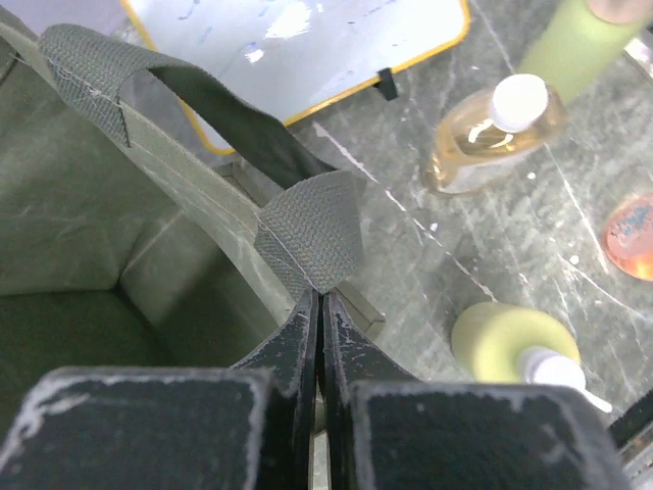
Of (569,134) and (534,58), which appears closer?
(534,58)

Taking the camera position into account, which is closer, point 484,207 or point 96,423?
point 96,423

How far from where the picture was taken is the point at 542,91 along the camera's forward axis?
0.239 metres

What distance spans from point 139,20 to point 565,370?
0.442 meters

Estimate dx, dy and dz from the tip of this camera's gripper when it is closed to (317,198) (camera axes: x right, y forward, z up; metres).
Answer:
(-0.004, -0.003, 0.037)

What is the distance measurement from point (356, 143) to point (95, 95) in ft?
1.068

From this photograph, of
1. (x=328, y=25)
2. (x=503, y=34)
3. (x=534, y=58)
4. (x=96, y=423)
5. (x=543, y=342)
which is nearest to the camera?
(x=96, y=423)

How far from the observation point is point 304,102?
41.6 centimetres

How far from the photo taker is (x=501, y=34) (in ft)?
1.398

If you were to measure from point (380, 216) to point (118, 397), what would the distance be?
1.330 ft

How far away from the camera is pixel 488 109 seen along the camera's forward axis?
0.859 ft

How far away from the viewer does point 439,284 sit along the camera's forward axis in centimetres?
41.5

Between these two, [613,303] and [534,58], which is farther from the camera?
[613,303]

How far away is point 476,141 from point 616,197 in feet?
0.740

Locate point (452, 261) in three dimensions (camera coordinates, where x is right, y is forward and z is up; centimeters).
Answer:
(13.2, 41.5, -1.5)

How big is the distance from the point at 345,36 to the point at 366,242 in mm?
208

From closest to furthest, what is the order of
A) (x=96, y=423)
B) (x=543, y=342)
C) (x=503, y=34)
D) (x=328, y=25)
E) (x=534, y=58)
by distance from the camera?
1. (x=96, y=423)
2. (x=543, y=342)
3. (x=534, y=58)
4. (x=328, y=25)
5. (x=503, y=34)

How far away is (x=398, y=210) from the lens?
1.399ft

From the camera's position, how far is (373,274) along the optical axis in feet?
1.393

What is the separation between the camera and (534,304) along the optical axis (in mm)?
400

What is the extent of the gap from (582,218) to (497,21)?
0.229 metres

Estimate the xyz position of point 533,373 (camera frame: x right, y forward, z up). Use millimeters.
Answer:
(128, 245, -77)

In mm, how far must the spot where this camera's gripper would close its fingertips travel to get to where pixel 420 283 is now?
286

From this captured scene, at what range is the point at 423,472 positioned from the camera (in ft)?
0.096

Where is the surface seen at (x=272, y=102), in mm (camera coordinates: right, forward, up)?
(-54, 411, 150)

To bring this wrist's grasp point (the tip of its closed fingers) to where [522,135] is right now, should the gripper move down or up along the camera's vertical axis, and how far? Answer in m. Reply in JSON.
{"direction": "up", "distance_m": 0.093}

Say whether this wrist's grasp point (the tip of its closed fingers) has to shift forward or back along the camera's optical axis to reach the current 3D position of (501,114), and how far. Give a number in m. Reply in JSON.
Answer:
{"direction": "forward", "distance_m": 0.099}
